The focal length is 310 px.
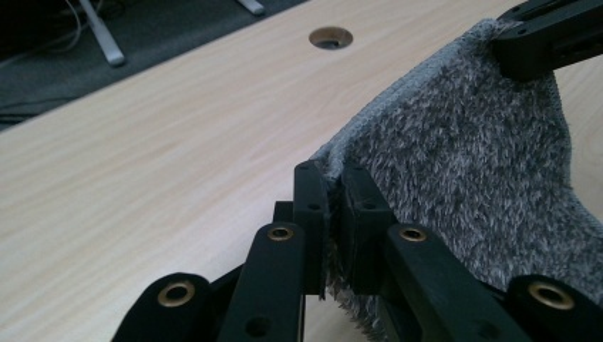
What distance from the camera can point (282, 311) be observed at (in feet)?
0.169

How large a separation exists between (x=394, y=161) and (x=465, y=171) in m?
0.037

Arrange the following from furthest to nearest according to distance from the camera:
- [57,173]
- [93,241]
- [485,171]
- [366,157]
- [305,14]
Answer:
[305,14], [57,173], [93,241], [485,171], [366,157]

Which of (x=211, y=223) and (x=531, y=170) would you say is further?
(x=211, y=223)

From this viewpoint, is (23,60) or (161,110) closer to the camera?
(161,110)

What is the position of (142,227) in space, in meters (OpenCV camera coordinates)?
(-0.110, 0.039, 0.212)

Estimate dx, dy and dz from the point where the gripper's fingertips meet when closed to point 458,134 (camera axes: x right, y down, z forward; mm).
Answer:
(51, -22, 6)

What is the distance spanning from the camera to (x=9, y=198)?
229 mm

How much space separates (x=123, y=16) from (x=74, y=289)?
193.5 centimetres

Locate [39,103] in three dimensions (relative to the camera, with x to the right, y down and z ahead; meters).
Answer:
(-1.073, -0.277, 1.251)

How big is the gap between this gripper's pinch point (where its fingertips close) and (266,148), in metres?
0.145

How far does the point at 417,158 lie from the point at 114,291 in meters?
0.190

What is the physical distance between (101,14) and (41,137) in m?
1.844

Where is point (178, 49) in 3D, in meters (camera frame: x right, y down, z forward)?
(-0.589, -0.583, 1.469)

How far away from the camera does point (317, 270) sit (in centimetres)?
8.0

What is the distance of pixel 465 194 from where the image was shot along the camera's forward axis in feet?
0.389

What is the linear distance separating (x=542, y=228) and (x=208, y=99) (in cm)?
26.7

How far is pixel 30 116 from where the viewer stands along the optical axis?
3.949 ft

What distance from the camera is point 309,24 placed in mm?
368

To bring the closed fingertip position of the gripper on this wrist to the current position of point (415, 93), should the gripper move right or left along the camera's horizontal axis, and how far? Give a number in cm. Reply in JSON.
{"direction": "right", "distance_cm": 3.0}

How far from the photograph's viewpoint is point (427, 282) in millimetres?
56

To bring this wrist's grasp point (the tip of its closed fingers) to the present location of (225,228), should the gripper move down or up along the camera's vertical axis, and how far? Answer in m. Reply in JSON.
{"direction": "down", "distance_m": 0.031}

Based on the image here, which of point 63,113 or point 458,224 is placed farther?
point 63,113

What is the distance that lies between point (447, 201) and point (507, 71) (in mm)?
62

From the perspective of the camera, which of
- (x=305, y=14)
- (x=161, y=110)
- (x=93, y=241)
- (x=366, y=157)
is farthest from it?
(x=305, y=14)

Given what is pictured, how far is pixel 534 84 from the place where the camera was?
0.133 m

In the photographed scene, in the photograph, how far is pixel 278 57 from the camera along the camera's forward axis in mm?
328
